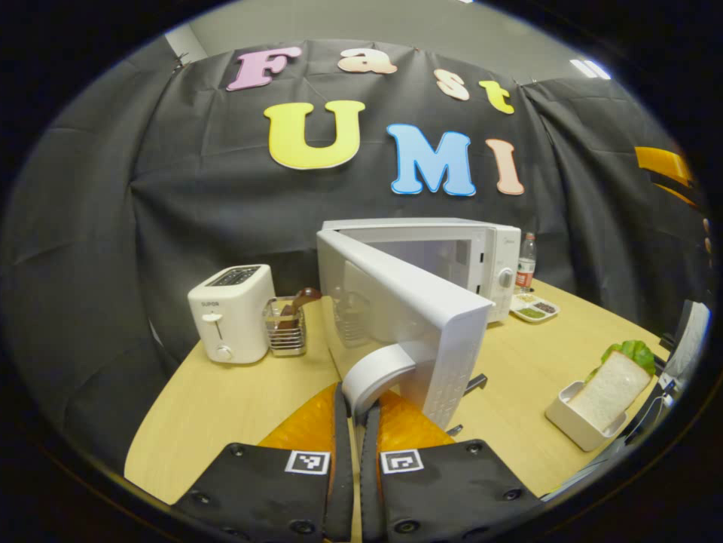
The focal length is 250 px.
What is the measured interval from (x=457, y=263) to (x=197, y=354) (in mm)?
653

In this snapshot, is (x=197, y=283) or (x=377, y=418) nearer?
(x=377, y=418)

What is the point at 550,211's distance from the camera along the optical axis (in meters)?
0.929

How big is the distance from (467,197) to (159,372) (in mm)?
1353

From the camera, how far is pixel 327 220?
739mm

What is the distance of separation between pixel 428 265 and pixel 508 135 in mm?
946

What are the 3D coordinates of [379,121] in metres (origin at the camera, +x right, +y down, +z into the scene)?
(0.069, -0.608, 0.706)

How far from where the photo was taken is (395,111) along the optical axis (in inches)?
27.90

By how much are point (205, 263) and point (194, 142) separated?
47.9 cm

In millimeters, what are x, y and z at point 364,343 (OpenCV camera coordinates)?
(3, 69, 196)

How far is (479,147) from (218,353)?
46.80 inches

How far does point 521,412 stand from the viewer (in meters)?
0.246

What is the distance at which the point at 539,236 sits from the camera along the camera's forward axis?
3.090ft

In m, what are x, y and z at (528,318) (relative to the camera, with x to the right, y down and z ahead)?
(0.449, 0.140, 0.522)

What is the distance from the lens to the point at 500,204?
887 millimetres

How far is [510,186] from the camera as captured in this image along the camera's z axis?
0.879 m

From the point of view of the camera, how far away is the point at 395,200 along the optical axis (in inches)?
31.48

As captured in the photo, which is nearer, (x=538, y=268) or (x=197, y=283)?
(x=197, y=283)

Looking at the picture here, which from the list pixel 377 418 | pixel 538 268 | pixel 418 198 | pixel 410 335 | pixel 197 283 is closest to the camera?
pixel 377 418

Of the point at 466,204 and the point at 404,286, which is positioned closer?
the point at 404,286

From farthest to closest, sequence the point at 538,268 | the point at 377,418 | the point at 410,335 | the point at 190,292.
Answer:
the point at 538,268 > the point at 190,292 > the point at 410,335 > the point at 377,418

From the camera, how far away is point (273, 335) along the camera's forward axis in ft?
1.463

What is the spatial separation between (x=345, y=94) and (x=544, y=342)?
3.493 ft
